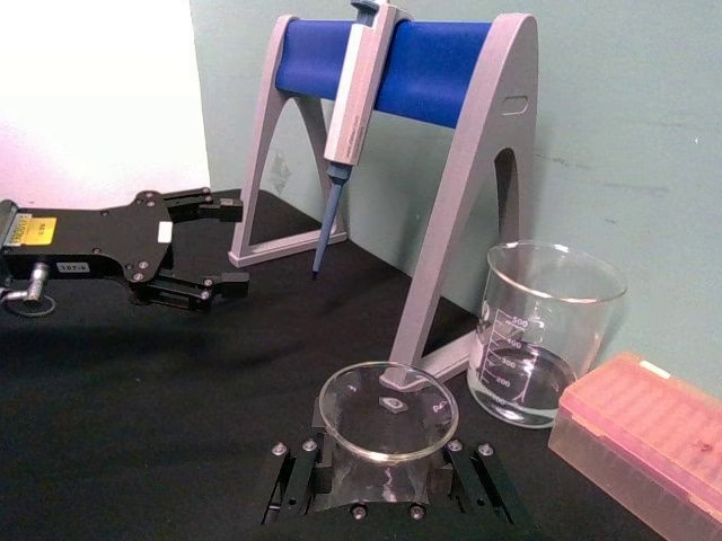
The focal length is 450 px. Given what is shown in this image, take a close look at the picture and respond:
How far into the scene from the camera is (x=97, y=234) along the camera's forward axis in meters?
0.29

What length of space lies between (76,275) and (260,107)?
0.27 metres

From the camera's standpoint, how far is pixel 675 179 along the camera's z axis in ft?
0.97

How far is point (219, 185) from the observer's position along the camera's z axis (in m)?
1.01

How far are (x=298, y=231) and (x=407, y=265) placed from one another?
0.19m

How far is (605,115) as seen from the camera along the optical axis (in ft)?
1.06

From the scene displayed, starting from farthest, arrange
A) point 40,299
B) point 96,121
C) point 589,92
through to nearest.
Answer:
1. point 96,121
2. point 589,92
3. point 40,299

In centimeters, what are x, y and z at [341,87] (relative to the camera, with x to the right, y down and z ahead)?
(-1.3, -14.2, 34.3)

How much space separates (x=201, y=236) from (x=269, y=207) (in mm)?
144

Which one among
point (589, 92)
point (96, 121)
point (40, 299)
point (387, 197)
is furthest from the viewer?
point (96, 121)

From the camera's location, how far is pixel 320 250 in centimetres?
39.5

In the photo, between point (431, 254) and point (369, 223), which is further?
point (369, 223)

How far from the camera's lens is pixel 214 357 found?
1.266 feet

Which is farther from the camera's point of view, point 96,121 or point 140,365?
point 96,121

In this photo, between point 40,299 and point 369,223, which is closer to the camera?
point 40,299

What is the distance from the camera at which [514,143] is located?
30.5 centimetres

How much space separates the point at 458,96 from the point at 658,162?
14.5 cm

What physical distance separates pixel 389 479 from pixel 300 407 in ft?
0.71

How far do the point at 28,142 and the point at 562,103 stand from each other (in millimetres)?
924

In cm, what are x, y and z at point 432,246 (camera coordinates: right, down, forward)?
(5.2, -1.7, 31.0)

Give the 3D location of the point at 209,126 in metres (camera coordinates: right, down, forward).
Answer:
(-0.326, -0.316, 0.969)

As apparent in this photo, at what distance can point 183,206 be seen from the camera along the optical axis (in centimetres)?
33.7

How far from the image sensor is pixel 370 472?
5.33 inches
